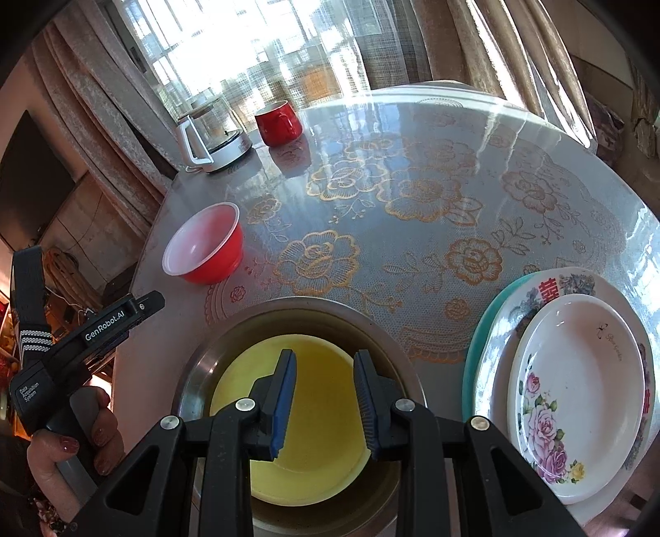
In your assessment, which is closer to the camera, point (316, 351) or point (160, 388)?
point (316, 351)

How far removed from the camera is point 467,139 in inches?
12.50

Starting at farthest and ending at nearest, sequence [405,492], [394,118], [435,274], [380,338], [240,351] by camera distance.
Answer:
[394,118] > [435,274] > [240,351] > [380,338] > [405,492]

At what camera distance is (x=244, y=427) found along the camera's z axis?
0.226ft

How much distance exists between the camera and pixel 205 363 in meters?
0.17

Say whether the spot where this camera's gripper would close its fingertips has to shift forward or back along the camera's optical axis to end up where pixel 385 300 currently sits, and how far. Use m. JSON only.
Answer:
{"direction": "forward", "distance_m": 0.080}

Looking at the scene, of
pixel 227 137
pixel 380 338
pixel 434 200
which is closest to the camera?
pixel 380 338

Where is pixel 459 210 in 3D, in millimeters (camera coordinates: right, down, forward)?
(146, -84, 240)

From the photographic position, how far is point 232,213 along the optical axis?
27.3 centimetres

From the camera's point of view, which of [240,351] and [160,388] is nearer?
[240,351]

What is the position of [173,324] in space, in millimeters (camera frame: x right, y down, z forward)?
(-188, 45, 270)

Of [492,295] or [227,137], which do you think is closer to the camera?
[492,295]

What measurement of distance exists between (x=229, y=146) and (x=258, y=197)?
21.3 centimetres

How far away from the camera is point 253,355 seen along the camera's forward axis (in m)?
0.17

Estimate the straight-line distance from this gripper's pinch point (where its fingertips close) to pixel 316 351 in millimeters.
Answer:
29

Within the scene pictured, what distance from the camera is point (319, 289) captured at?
0.773ft

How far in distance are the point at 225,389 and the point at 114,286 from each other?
1481mm

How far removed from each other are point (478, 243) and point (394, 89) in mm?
628

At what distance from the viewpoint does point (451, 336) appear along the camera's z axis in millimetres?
175

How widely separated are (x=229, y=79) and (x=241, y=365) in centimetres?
97.8

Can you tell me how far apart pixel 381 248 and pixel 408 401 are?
183mm

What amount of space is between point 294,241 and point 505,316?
22.5 centimetres

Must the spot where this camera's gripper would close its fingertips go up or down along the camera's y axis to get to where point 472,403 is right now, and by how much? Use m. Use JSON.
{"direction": "down", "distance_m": 0.029}

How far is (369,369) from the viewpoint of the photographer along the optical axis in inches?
3.89

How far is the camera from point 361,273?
0.23 m

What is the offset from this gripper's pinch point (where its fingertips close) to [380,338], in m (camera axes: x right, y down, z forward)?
(0.030, -0.008, 0.010)

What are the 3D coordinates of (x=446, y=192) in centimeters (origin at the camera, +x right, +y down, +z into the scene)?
(14.4, -11.2, 26.0)
